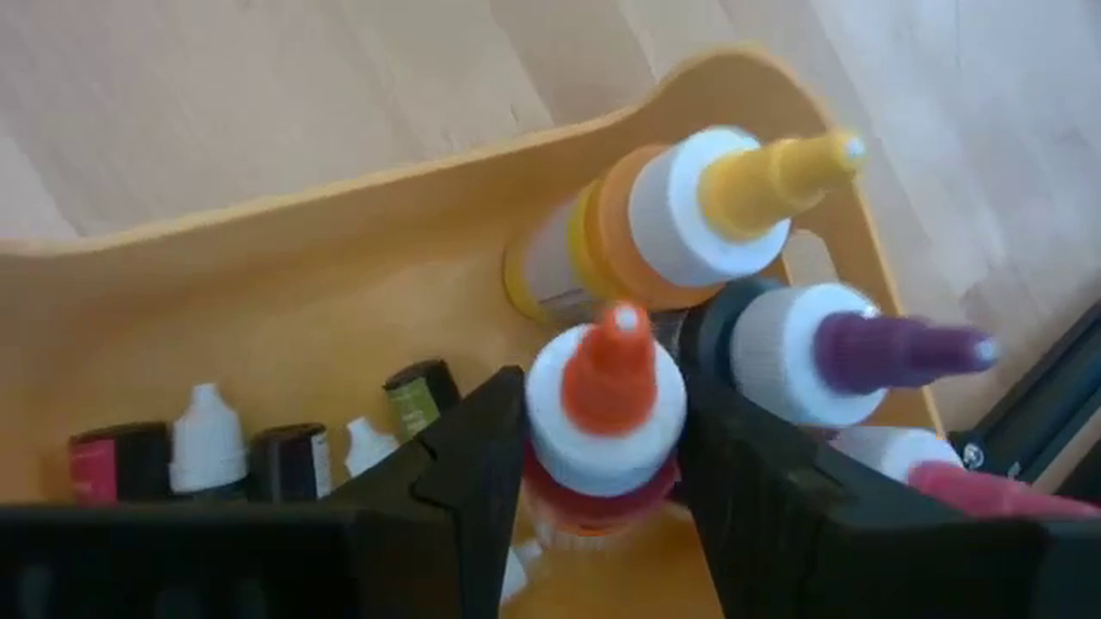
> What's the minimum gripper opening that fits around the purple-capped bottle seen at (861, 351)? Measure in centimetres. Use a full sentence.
The purple-capped bottle seen at (861, 351) is approximately 1.1 centimeters in width.
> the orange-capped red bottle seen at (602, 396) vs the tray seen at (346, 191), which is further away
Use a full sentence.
Between the orange-capped red bottle seen at (602, 396) and the tray seen at (346, 191), the greater distance from the camera belongs to the tray.
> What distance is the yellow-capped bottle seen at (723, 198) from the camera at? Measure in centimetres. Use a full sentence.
The z-distance from the camera to the yellow-capped bottle seen at (723, 198) is 9.5 centimeters.
